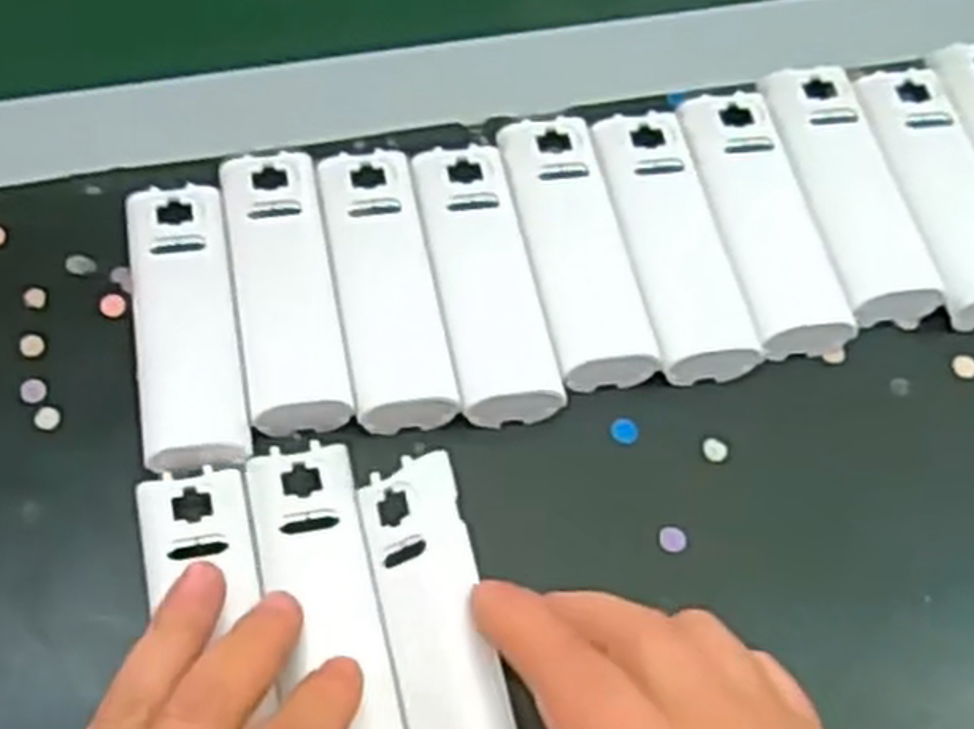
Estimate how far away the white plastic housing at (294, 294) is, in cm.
40.0
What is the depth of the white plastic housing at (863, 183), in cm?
42.2
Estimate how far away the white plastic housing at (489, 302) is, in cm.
40.3
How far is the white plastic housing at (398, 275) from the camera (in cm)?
40.3
